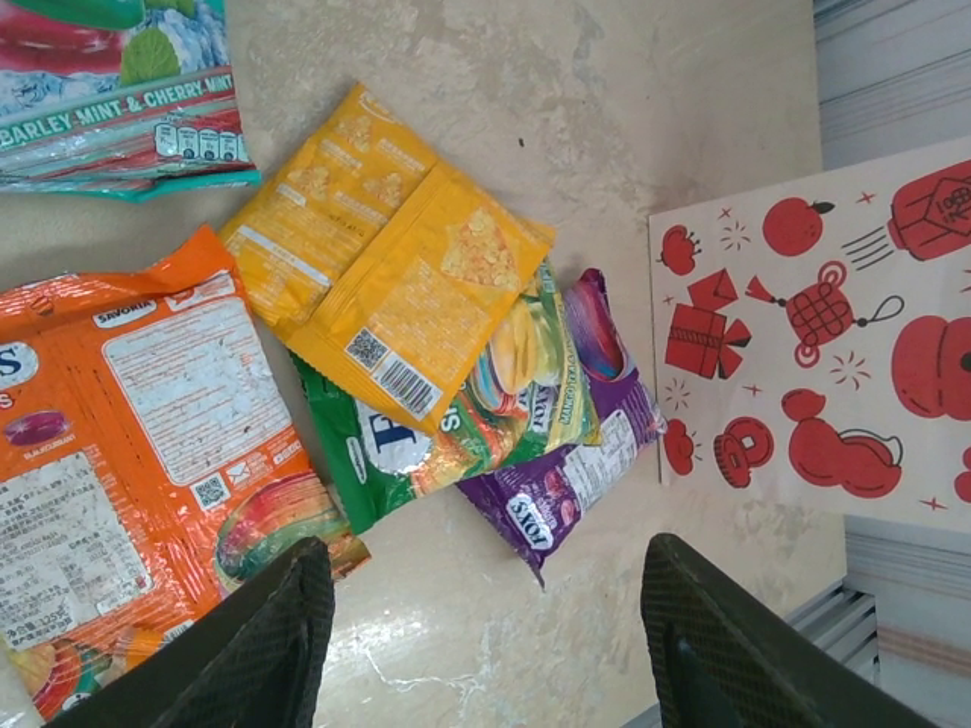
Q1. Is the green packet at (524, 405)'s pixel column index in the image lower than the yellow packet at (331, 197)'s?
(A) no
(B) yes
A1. (A) no

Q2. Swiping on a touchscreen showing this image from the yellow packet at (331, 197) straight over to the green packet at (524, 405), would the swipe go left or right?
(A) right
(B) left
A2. (A) right

